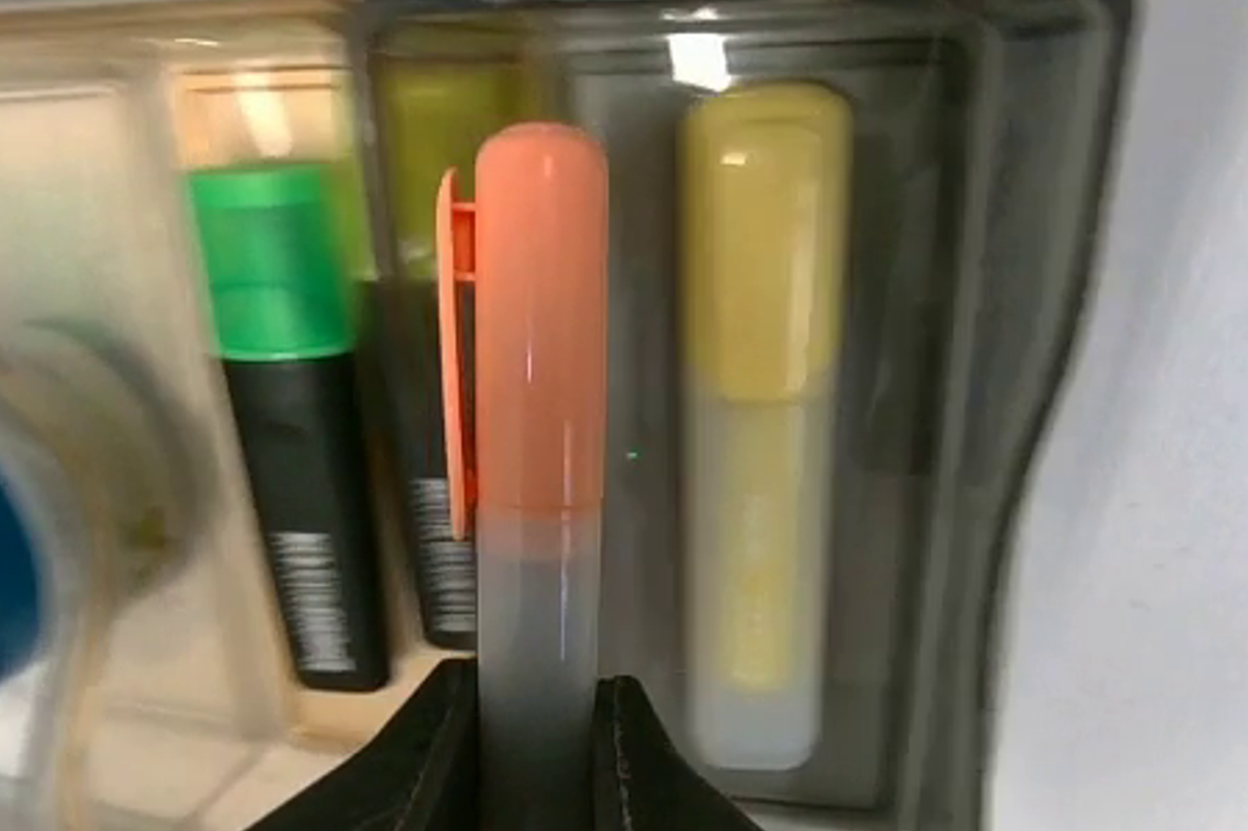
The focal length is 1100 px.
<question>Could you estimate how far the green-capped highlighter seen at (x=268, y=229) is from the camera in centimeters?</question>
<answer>18.7 centimeters</answer>
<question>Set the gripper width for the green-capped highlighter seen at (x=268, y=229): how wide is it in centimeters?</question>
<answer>2.4 centimeters</answer>
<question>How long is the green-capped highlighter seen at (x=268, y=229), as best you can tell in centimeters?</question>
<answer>10.4 centimeters</answer>
